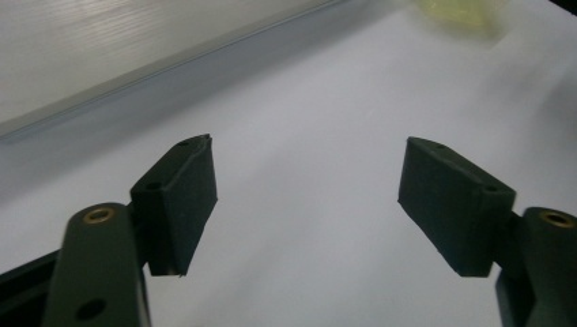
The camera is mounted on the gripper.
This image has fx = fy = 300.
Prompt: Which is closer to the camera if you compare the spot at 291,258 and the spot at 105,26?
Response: spot at 291,258

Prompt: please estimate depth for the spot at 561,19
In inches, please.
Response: 15.2

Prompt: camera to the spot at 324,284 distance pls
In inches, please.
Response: 6.9

